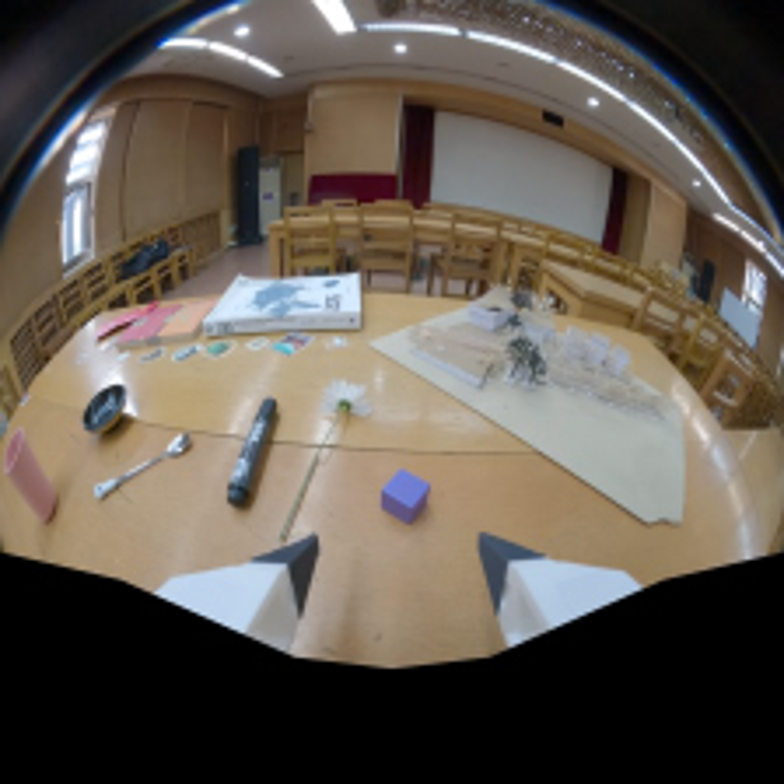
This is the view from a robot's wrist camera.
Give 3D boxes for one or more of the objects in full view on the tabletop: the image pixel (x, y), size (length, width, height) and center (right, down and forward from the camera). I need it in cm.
- purple cube: [404, 495]; [3.1, 3.1, 2.8]; [1.2, 8.9, 24.3] cm
- black marker: [239, 484]; [12.8, 2.0, 2.1]; [-13.3, 5.6, 27.6] cm

